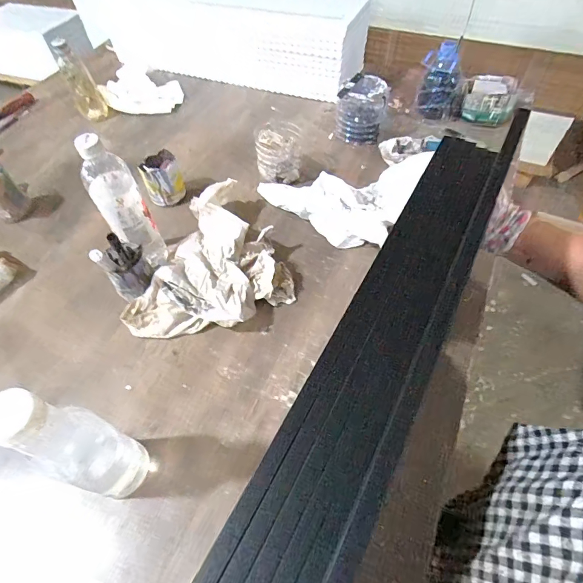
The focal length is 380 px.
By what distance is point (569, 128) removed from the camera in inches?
80.00

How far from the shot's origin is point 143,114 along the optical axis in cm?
96.2

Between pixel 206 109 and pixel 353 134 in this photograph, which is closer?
pixel 353 134

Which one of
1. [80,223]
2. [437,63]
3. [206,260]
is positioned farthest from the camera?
[437,63]

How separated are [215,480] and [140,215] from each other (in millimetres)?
380

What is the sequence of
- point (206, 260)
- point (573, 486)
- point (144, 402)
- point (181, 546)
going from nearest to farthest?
point (573, 486)
point (181, 546)
point (144, 402)
point (206, 260)

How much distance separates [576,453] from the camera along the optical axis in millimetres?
235

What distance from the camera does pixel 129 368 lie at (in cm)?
54.1

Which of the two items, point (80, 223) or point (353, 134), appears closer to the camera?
point (80, 223)

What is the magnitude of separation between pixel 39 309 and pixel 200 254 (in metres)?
0.288

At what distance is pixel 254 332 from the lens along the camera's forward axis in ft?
1.849

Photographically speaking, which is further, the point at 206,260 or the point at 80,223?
the point at 80,223

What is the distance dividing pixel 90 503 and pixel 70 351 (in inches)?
8.80

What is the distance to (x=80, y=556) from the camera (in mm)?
418

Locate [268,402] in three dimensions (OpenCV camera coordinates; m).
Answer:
(-0.031, 0.146, 0.499)

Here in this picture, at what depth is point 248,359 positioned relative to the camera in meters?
0.538

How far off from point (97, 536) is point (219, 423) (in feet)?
0.573

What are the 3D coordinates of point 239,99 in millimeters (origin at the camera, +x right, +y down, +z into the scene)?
(-133, -488, 966)

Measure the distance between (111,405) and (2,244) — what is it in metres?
0.444

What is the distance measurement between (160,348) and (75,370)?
12.5cm

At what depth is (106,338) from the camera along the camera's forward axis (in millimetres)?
576

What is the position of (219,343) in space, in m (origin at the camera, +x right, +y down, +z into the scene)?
(-0.106, 0.076, 0.555)

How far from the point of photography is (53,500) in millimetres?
452
